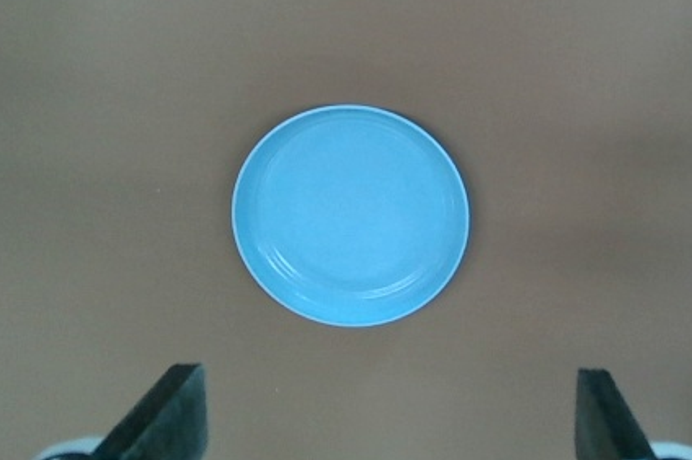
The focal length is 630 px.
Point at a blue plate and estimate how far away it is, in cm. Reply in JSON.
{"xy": [348, 204], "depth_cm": 54.8}
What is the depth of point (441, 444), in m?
0.618
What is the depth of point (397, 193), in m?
0.545
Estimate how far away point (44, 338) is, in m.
0.589
